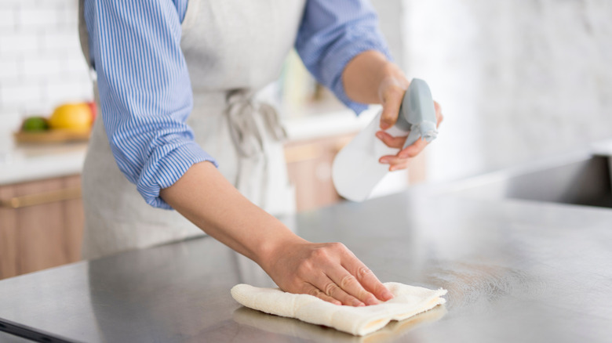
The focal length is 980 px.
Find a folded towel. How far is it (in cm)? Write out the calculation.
Position in the image: (341, 313)
Endpoints: (236, 301), (443, 302)
Size in the image = sqrt((443 - 236)**2 + (302 - 301)**2) = 207 px
Physical size ~ 23.4 cm
Depth = focal length * physical size / size in the image = 980 * 23.4 / 207 = 110.8 cm
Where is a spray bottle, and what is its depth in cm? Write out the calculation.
Position in the image: (371, 149)
Endpoints: (336, 189), (431, 92)
Size in the image = sqrt((431 - 336)**2 + (189 - 92)**2) = 136 px
Physical size ~ 19.7 cm
Depth = focal length * physical size / size in the image = 980 * 19.7 / 136 = 142.0 cm
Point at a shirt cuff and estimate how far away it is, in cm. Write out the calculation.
Position in the image: (169, 171)
Endpoints: (140, 194), (198, 146)
Size in the image = sqrt((198 - 140)**2 + (194 - 146)**2) = 75 px
Physical size ~ 9.4 cm
Depth = focal length * physical size / size in the image = 980 * 9.4 / 75 = 122.8 cm
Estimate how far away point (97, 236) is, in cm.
156.8
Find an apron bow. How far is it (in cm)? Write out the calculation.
Position in the image: (249, 123)
Endpoints: (234, 90), (263, 150)
Size in the image = sqrt((263 - 234)**2 + (150 - 90)**2) = 67 px
Physical size ~ 11.1 cm
Depth = focal length * physical size / size in the image = 980 * 11.1 / 67 = 162.4 cm
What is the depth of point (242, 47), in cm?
151.4
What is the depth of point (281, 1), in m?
1.536
